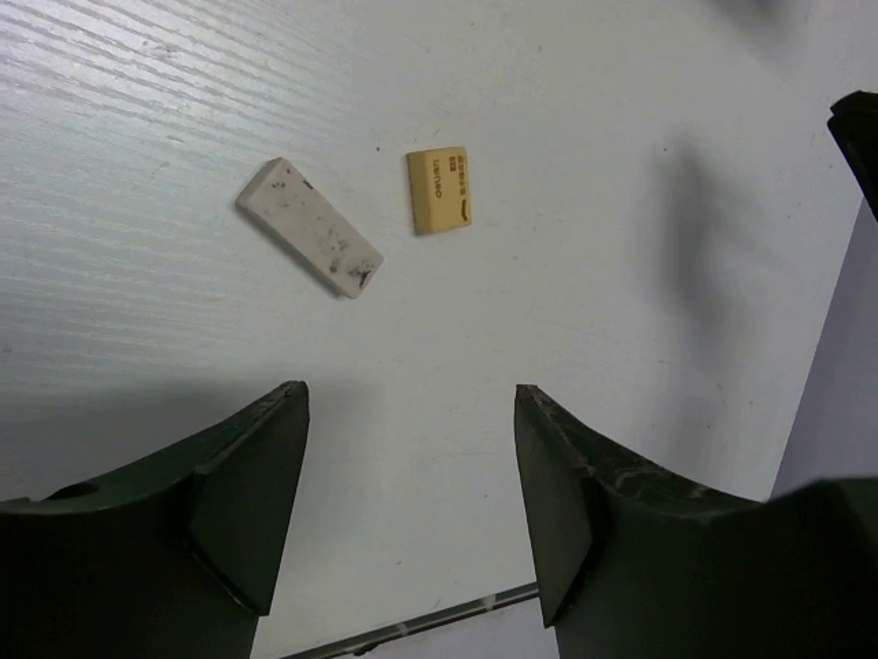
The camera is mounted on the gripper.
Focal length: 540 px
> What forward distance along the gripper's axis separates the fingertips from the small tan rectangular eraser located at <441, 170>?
The small tan rectangular eraser located at <441, 170>: 10.4 cm.
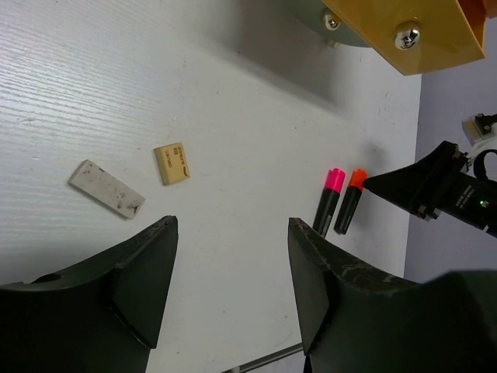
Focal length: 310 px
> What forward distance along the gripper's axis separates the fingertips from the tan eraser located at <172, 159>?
The tan eraser located at <172, 159>: 10.3 cm.
